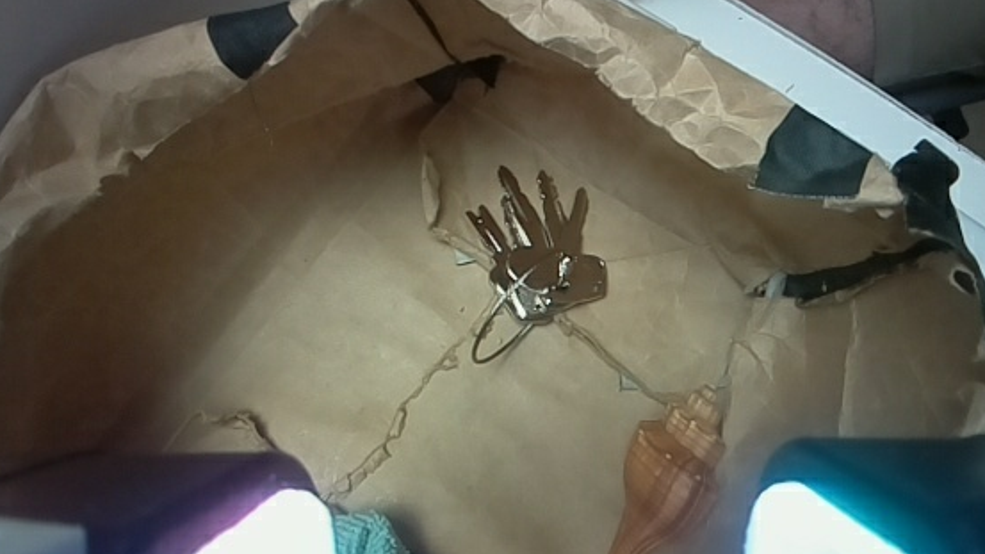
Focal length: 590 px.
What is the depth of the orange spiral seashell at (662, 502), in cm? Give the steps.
Real size ≈ 2.6 cm
Edge pixels: (624, 493), (704, 513)
Size in the image = √((704 - 624)² + (513 - 493)²) = 82 px
Depth = focal length · real size / size in the image = 590 · 2.6 / 82 = 18.7 cm
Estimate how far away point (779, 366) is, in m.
0.20
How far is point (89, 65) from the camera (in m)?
0.13
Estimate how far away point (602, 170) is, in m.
0.23
